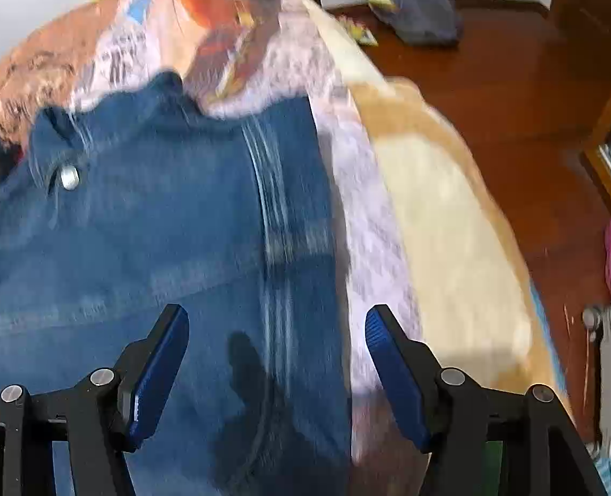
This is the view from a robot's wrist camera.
Out of the bed at (439, 197) and point (355, 12), which is closer in?
Answer:
bed at (439, 197)
Give me the depth of point (374, 250). In cm, please. Roughly is fine.
Answer:
19
From where this photo was taken, how far away is point (364, 0)? In cm, please. Roughly is fine.
Answer:
117
Please give distance of point (355, 12) from the bed at (439, 197). In cm, please. Roughly is fine.
Answer:
144
Camera-wise, point (360, 410) or point (337, 90), which is closer?
Answer:
point (360, 410)
Where along the depth axis is point (184, 193), counting from the camera? In cm, please. Roughly is fine.
Answer:
21
Please determine how far apart point (184, 193) and point (364, 0) are. In cm, please. Roughly is fine.
Answer:
148
need distance point (374, 250) to point (337, 90)
In cm, please. Roughly is fine.
Answer:
17
